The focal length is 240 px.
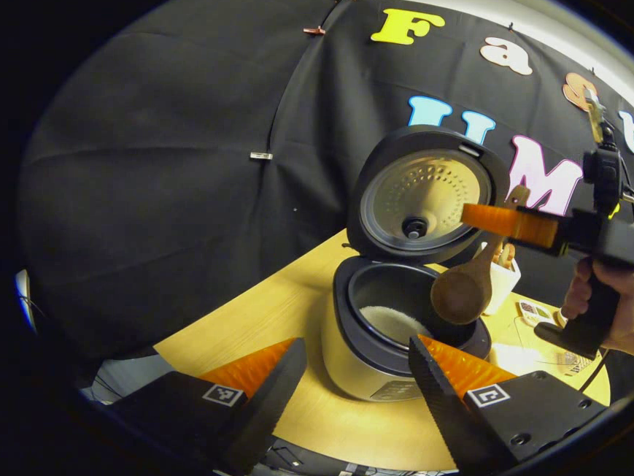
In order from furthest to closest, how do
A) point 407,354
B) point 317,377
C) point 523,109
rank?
1. point 523,109
2. point 317,377
3. point 407,354

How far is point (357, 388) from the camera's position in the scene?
217mm

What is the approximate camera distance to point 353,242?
358 millimetres

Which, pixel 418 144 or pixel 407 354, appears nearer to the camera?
pixel 407 354

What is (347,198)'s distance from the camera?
87.6 centimetres

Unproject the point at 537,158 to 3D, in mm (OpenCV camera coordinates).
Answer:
(802, -343, 523)

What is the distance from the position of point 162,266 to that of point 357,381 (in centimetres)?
69.9

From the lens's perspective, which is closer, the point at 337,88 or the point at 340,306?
the point at 340,306

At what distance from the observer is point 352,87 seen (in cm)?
72.7

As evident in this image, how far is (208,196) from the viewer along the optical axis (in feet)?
2.367

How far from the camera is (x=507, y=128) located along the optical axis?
55.0cm

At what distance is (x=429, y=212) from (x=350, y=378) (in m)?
0.285

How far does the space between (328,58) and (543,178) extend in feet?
3.428

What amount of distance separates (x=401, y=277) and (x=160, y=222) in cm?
67.3

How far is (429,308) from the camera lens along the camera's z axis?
358mm

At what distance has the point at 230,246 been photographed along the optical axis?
89.0 centimetres

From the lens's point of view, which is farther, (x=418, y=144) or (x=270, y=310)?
(x=270, y=310)

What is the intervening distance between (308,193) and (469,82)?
2.749ft

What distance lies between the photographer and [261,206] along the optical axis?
94.2 centimetres

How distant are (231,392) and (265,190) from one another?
916mm

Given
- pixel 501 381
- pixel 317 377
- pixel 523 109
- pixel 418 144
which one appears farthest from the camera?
pixel 523 109

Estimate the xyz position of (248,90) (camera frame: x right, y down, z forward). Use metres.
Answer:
(-0.271, -0.573, 0.640)

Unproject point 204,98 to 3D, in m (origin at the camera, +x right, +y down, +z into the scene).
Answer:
(-0.370, -0.466, 0.528)
